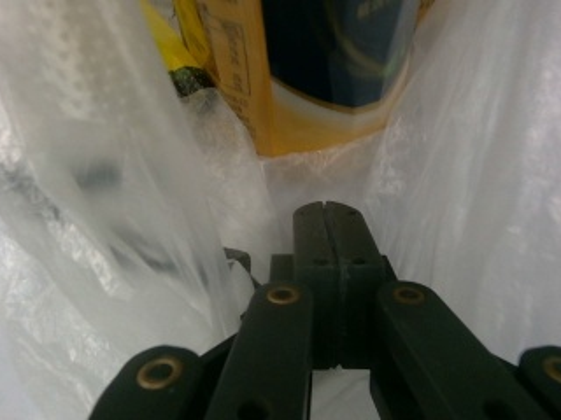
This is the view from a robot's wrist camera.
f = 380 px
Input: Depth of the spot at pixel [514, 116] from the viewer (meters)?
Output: 0.163 meters
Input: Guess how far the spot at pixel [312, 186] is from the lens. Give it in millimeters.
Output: 160 millimeters
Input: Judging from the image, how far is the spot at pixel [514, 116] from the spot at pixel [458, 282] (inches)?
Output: 3.0 inches
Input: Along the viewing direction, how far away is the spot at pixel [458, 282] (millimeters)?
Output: 156 millimeters
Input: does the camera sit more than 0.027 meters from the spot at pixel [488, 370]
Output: yep
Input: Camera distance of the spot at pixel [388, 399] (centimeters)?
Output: 7.0 centimeters
